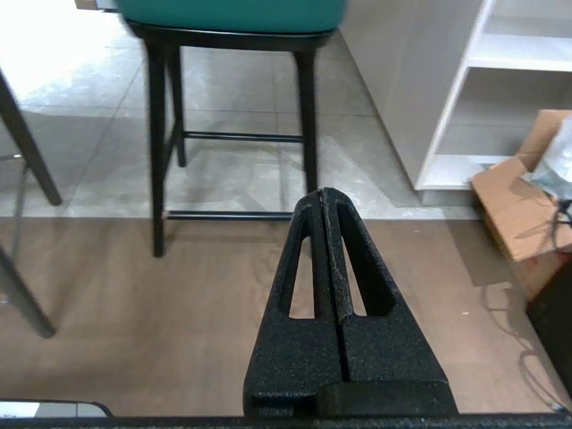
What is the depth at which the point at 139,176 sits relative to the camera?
1.177 meters

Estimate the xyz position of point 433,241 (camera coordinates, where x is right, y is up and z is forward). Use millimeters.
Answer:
(403, -74, 1049)

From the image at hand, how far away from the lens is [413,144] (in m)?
1.063

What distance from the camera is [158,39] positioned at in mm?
609

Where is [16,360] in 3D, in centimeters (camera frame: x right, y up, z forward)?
(-52.8, -28.5, 75.1)

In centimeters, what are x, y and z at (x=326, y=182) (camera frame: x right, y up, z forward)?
(12.7, 10.1, 121.7)

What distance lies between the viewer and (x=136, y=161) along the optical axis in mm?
1230

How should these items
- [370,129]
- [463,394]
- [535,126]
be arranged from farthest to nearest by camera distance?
[370,129] → [535,126] → [463,394]

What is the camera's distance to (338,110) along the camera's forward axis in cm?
156.5

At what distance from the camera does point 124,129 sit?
135.9cm

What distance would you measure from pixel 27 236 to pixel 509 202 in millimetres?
1193

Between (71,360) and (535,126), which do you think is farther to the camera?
(535,126)

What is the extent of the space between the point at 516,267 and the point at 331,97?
1.002 metres

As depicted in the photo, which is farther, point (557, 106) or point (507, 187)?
point (557, 106)

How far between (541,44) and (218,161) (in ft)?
3.069

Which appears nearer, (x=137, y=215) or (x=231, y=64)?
(x=137, y=215)

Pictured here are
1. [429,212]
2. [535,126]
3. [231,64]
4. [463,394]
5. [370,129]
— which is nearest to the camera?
[463,394]

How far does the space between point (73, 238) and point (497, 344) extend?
1045 millimetres

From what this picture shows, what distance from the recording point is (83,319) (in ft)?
2.697

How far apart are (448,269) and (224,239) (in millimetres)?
586

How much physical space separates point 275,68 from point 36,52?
1.112m

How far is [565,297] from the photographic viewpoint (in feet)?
2.546

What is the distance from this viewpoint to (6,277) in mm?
653
